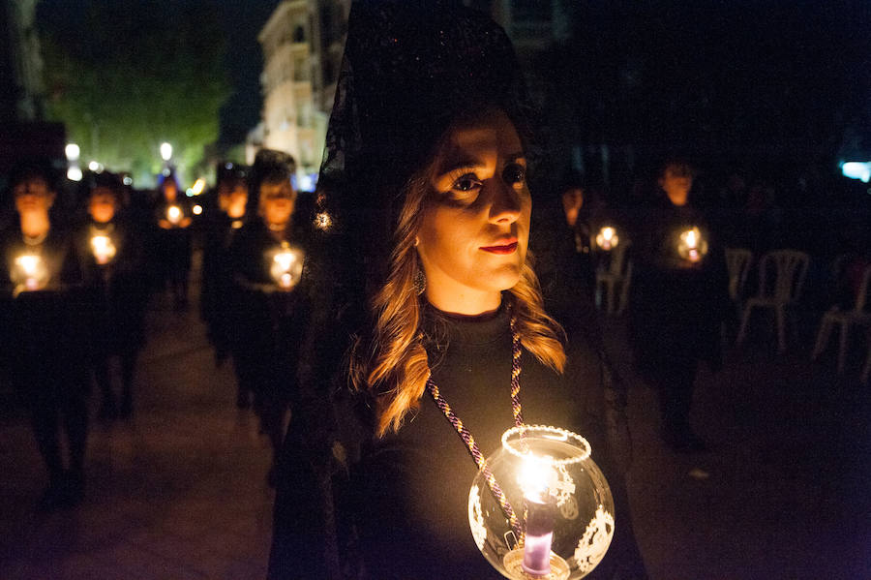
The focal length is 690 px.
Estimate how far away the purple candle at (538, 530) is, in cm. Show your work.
Edges: (541, 492), (536, 578)
True span ≈ 14.4 cm
Span in the image = √((541 - 536)² + (578 - 492)²) = 86 px
Distance = focal length × true span / span in the image = 690 × 14.4 / 86 = 115.5 cm
